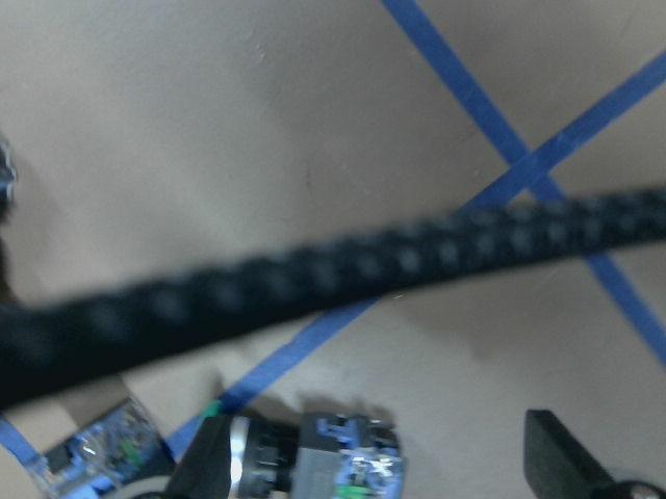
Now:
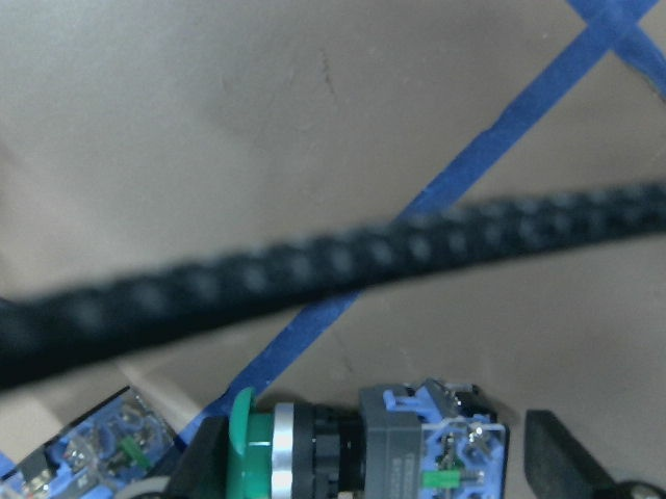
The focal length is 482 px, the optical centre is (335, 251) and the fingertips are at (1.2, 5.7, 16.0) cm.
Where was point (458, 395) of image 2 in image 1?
[376, 430]
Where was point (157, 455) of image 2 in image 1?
[147, 455]
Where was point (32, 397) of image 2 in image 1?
[56, 401]
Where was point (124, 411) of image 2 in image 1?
[125, 418]
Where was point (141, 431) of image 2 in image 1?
[136, 436]
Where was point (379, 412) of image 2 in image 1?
[311, 433]
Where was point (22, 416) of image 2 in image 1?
[46, 416]
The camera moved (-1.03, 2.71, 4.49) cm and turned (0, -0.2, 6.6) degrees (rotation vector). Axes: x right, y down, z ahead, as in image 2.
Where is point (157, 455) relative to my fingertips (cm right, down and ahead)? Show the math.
In image 1: (147, 455)
Lens distortion: small
Without the rotation = (147, 455) rotated by (0, 0.2, -6.6) degrees = (174, 475)
Disparity in y = 475 − 455 = 20 px
Pixels from centre = 475 − 251 = 224 px
Depth = (focal length × move down − pixels from centre × move ahead) / disparity = (482 × 2.71 − 224 × 4.49) / 20 = (1306.22 − 1005.76) / 20 = 300.46 / 20 = 15.0 cm
Right of the camera = (x − centre x) × depth / focal length = (157 − 335) × 15.0 / 482 = -5.5 cm
Down from the camera = (y − centre y) × depth / focal length = (455 − 251) × 15.0 / 482 = 6.3 cm
From the fingertips = (right, down, depth) − fingertips = (-5.5, 6.3, 15.0) − (1.2, 5.7, 16.0) = (-6.7, 0.6, -1.0) cm
Is that point where the fingertips would close? no
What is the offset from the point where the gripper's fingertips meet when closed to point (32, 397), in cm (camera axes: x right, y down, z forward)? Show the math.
In image 1: (56, 401)
Lens distortion: small
Without the rotation = (56, 401) rotated by (0, 0.2, -6.6) degrees = (77, 432)
Disparity in x = 77 − 32 = 45 px
Pixels from centre = 77 − 335 = -258 px
Depth = (focal length × move right − pixels from centre × move ahead) / disparity = (482 × (-1.03) − (-258) × 4.49) / 45 = (-496.46 − (-1158.42)) / 45 = 661.96 / 45 = 14.7 cm
Right of the camera = (x − centre x) × depth / focal length = (32 − 335) × 14.7 / 482 = -9.2 cm
Down from the camera = (y − centre y) × depth / focal length = (397 − 251) × 14.7 / 482 = 4.5 cm
From the fingertips = (right, down, depth) − fingertips = (-9.2, 4.5, 14.7) − (1.2, 5.7, 16.0) = (-10.4, -1.2, -1.3) cm
Is that point where the fingertips would close? no
